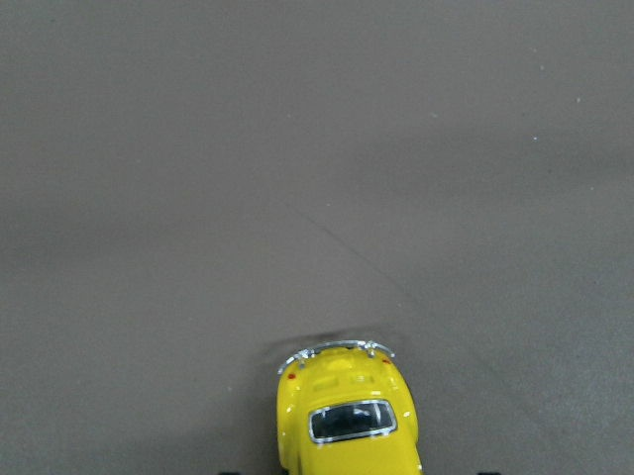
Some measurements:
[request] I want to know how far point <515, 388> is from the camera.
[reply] It's 17.8 cm away.
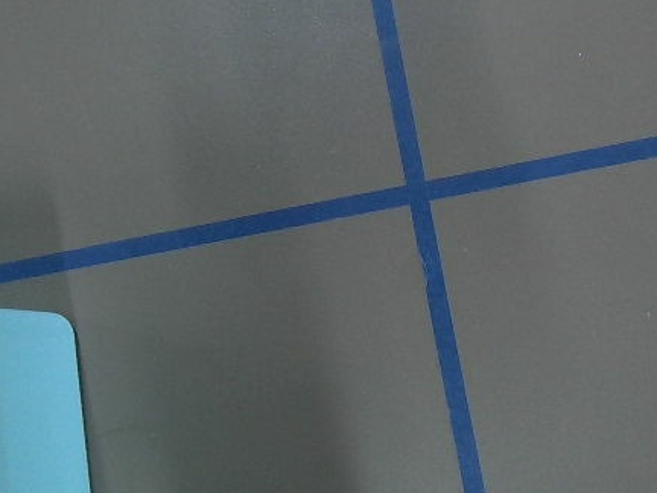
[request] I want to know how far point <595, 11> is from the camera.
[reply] It's 36.2 cm away.
